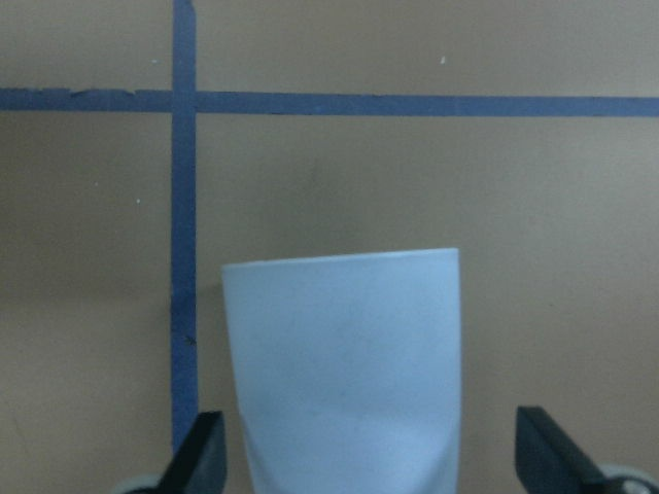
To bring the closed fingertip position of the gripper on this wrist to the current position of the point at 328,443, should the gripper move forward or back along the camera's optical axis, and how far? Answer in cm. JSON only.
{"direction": "forward", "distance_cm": 2.3}

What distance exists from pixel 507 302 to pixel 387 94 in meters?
0.10

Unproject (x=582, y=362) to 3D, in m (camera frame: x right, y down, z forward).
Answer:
(0.105, 0.051, 0.203)

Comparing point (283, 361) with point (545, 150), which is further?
point (545, 150)

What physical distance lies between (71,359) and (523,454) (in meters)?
0.17

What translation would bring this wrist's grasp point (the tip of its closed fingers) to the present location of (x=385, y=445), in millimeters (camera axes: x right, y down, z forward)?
(9, 19, 26)

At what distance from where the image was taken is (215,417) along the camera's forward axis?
0.456 ft

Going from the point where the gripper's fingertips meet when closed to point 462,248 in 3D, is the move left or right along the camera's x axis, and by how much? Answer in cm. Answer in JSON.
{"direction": "right", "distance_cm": 4.4}

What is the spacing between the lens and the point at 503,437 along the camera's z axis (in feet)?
0.65

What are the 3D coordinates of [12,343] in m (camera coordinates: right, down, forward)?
(-0.126, 0.039, 0.185)

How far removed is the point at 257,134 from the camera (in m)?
0.20

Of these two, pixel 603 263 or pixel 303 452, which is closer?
pixel 303 452

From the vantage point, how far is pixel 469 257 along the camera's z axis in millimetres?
204

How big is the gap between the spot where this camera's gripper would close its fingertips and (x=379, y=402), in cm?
2.8

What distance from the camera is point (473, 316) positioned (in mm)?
201

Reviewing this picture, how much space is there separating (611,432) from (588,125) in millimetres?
135

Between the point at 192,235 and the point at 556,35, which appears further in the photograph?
the point at 556,35

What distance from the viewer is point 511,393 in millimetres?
199

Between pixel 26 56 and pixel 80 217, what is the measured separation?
2.89 inches

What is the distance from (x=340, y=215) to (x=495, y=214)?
0.223 feet

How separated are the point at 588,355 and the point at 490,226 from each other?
0.226 feet

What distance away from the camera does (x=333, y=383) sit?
18.4 cm

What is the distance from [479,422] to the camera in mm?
197

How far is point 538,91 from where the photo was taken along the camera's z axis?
0.21 meters

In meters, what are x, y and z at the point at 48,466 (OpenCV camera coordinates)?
(-0.110, 0.085, 0.180)
